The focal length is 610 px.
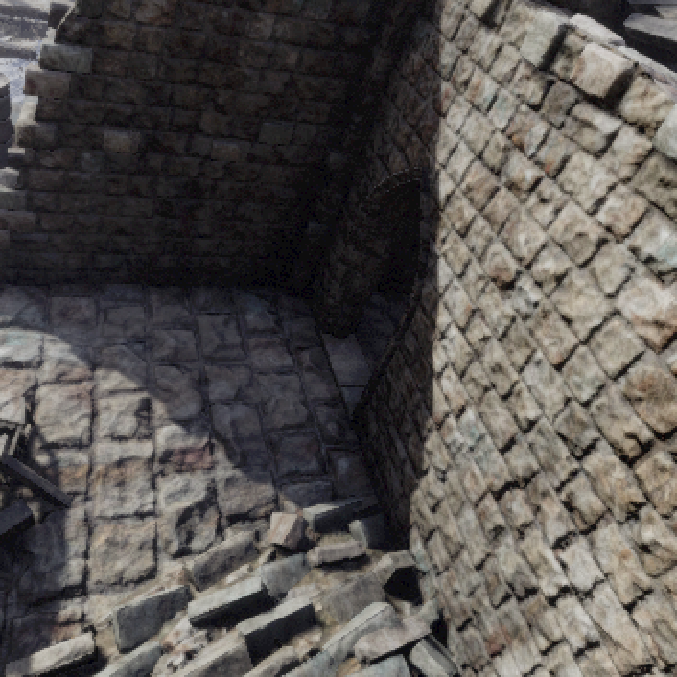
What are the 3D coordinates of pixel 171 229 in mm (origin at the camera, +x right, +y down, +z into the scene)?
(-2974, -1947, 10419)

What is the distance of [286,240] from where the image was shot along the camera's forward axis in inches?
447

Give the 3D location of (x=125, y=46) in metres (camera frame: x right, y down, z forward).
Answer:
(-3.03, -4.14, 7.89)

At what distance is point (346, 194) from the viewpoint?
408 inches

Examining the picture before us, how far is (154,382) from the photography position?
31.8 feet

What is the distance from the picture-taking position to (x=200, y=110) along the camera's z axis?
8.92 m

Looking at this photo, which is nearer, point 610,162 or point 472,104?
point 610,162

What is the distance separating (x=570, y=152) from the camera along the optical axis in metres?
5.85

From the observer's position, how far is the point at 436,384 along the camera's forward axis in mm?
8053

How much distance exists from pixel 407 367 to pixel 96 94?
235 inches

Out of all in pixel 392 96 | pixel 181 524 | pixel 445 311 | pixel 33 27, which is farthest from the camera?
pixel 33 27

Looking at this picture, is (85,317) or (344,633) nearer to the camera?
(344,633)

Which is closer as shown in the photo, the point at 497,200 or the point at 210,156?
the point at 497,200

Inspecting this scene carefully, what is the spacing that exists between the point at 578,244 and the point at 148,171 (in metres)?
6.67

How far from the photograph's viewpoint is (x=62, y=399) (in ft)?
29.4

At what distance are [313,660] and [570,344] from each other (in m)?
4.09

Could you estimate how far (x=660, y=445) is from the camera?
5111 mm

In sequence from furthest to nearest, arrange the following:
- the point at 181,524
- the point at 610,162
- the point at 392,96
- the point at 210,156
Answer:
1. the point at 210,156
2. the point at 392,96
3. the point at 181,524
4. the point at 610,162

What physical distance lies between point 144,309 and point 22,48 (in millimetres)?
12641

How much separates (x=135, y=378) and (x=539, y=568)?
6148 mm

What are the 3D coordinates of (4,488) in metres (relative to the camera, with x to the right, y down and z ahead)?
(-4.32, 1.90, 7.84)

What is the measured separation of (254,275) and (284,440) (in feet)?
11.5

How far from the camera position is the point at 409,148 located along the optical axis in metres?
8.43
